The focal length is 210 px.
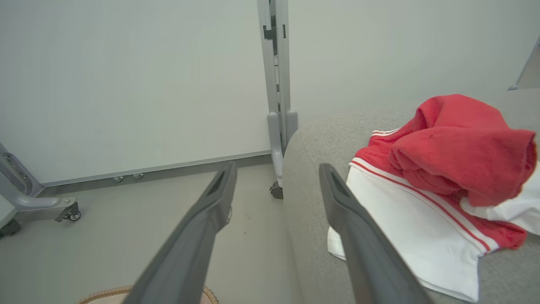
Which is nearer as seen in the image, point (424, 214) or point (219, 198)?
point (219, 198)

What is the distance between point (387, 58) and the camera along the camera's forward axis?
673 mm

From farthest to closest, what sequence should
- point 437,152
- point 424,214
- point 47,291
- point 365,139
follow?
1. point 47,291
2. point 365,139
3. point 424,214
4. point 437,152

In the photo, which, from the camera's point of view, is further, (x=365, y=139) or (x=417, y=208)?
(x=365, y=139)

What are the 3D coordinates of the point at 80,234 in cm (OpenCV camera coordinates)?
(-62.6, 27.8, 66.5)

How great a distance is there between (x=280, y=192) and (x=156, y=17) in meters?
0.62

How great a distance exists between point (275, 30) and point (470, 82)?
0.76 metres

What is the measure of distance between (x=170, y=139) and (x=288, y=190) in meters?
0.54

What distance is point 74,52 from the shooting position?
56.0 centimetres

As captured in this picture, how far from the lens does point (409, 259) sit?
18.1 centimetres

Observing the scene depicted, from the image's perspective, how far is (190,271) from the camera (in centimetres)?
6.1

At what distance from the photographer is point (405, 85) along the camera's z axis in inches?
28.90

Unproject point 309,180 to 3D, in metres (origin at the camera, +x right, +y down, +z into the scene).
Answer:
(0.063, 0.046, 0.328)

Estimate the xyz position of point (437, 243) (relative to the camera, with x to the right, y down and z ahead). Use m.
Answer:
(0.151, 0.083, 0.182)

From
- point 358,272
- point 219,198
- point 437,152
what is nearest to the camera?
point 358,272

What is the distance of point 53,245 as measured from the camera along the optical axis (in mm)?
640

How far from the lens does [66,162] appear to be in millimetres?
746

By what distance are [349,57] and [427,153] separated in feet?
1.90

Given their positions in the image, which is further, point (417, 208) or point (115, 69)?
point (115, 69)

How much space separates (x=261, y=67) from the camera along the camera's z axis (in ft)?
2.13

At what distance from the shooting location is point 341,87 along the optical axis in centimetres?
71.0

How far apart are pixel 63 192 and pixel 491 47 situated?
1748 mm

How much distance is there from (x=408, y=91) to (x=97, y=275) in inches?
45.04
